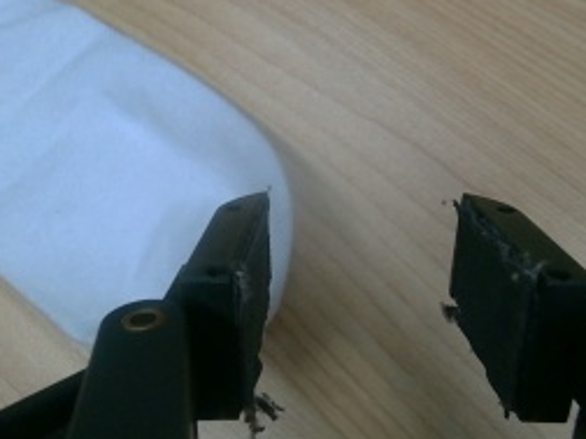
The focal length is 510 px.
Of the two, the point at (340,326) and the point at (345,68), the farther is the point at (345,68).
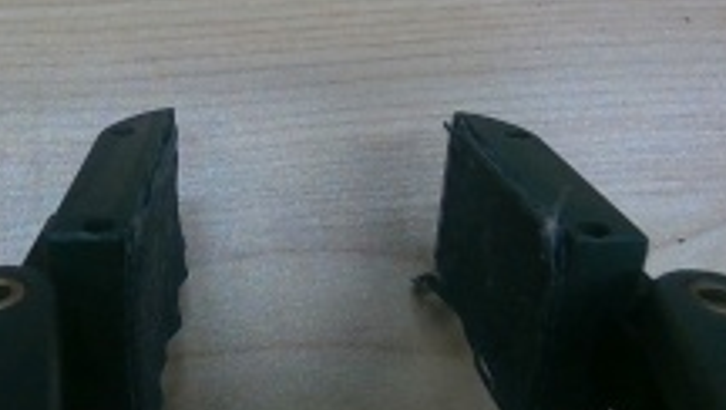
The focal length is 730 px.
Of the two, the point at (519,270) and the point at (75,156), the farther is the point at (75,156).
